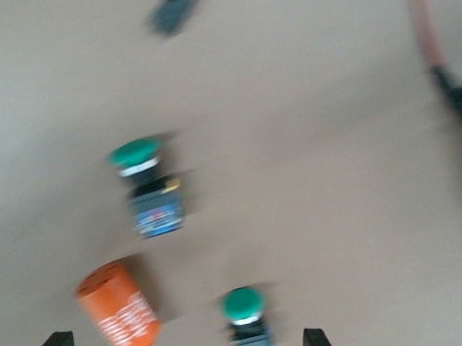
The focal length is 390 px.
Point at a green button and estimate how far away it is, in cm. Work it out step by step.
Pixel: (244, 302)
Edge pixels: (223, 309), (262, 297)
Size in the image = sqrt((262 - 223)^2 + (309 - 297)^2) = 41 px
Physical size ≈ 3.9 cm
Depth = focal length * physical size / size in the image = 390 * 3.9 / 41 = 37.1 cm
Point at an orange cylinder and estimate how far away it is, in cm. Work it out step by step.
Pixel: (109, 293)
Edge pixels: (96, 326), (143, 297)
Size in the image = sqrt((143 - 96)^2 + (326 - 297)^2) = 55 px
Physical size ≈ 4.8 cm
Depth = focal length * physical size / size in the image = 390 * 4.8 / 55 = 34.0 cm
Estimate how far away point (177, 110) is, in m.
0.32
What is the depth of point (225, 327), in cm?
40.2
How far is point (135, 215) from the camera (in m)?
0.32
